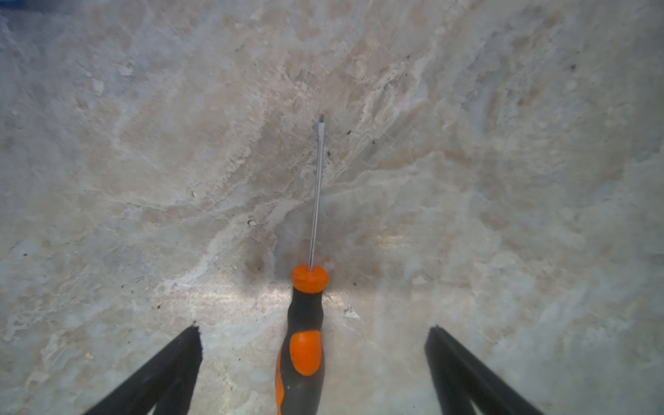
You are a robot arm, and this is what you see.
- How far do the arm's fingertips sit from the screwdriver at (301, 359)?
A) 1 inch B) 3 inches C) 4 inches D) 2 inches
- A
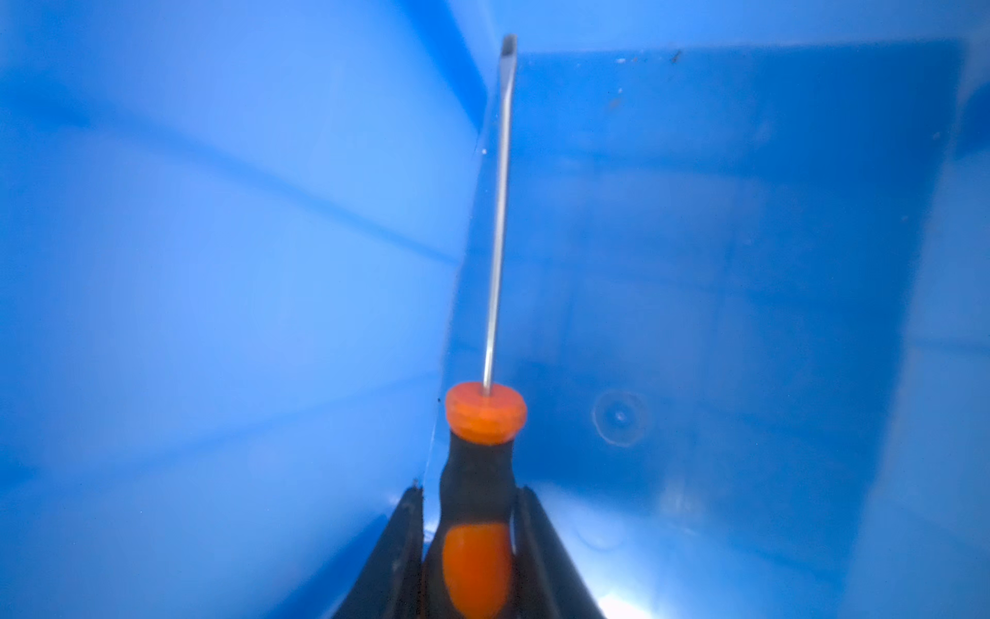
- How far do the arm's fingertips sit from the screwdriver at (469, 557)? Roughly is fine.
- 1 inch.
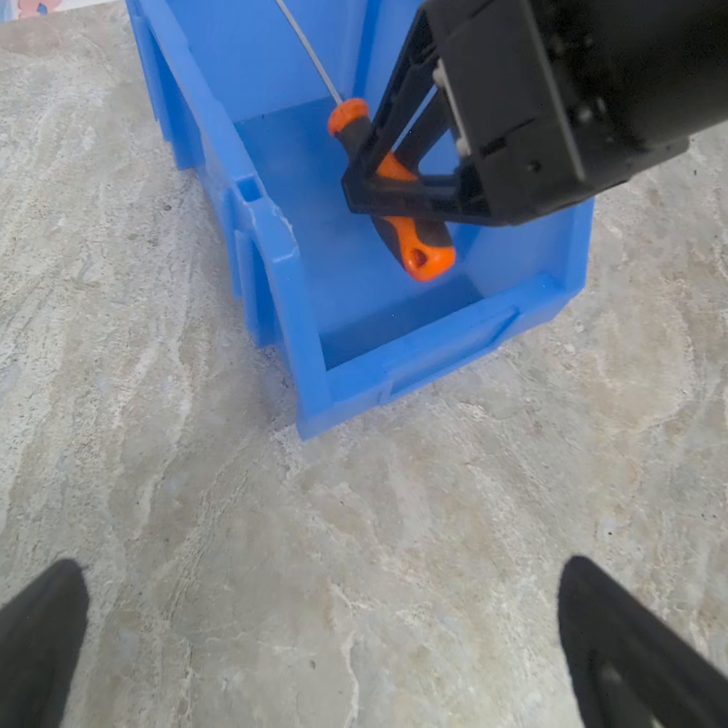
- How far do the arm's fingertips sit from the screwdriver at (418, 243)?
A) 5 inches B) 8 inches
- A
